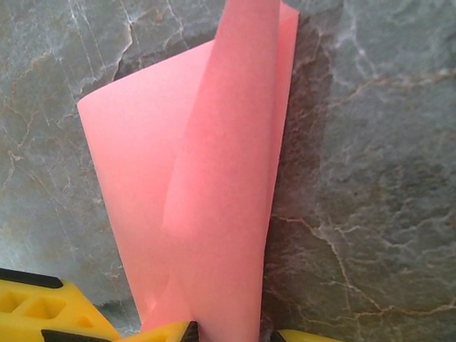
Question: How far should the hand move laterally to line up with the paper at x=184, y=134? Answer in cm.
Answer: From here, 1.4 cm to the left.

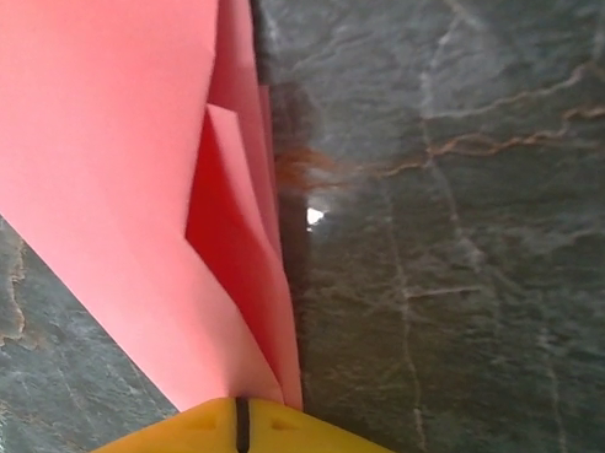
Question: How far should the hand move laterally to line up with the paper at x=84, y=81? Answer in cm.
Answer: From here, 2.7 cm to the left.

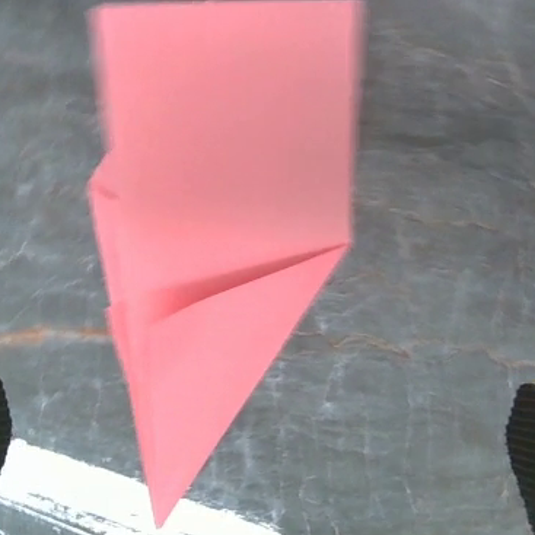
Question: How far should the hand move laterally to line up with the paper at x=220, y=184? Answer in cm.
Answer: From here, 1.6 cm to the left.

